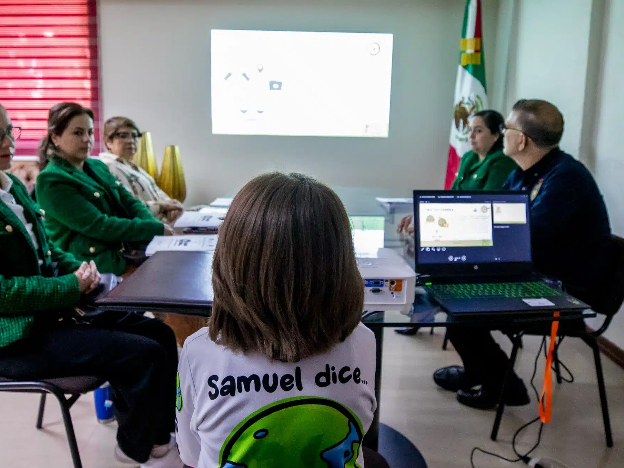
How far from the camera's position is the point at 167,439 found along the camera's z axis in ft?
6.07

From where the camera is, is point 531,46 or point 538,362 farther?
point 531,46

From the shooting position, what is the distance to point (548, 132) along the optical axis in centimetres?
235

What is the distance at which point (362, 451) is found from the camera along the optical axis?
124 centimetres

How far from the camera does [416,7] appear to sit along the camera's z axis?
455 cm

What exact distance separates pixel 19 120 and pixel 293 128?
217 centimetres

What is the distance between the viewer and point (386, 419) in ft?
7.68

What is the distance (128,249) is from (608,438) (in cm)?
200

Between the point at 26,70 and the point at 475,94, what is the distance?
3402mm

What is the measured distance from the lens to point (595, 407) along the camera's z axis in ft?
8.17

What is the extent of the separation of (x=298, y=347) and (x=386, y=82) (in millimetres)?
3980

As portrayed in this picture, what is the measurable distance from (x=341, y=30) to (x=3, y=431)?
3.57 meters

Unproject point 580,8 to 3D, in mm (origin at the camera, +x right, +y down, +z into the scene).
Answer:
(1454, -1221, 3369)

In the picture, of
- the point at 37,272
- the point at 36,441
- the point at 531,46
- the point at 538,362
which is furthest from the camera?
the point at 531,46

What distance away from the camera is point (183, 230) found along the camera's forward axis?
2720 millimetres

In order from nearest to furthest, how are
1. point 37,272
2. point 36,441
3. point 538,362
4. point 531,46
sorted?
point 37,272 < point 36,441 < point 538,362 < point 531,46

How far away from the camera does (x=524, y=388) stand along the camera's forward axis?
2504mm

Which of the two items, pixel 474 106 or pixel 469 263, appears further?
pixel 474 106

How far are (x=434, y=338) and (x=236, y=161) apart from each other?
2.22 meters

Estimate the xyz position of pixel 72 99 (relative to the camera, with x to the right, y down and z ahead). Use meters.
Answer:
(-1.87, -1.05, 4.62)

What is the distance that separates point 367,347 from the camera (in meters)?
1.03

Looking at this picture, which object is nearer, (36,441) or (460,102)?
(36,441)

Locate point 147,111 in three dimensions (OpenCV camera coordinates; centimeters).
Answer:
(-128, -95, 462)
